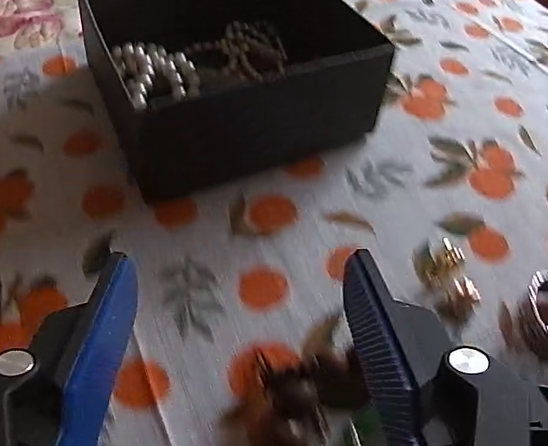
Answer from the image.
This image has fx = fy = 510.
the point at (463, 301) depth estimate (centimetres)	20.6
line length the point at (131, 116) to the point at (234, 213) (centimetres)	6.4
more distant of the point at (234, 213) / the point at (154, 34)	point at (154, 34)
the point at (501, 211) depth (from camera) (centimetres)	24.3
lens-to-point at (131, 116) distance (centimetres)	19.5
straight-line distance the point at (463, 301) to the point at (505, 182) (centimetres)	8.6
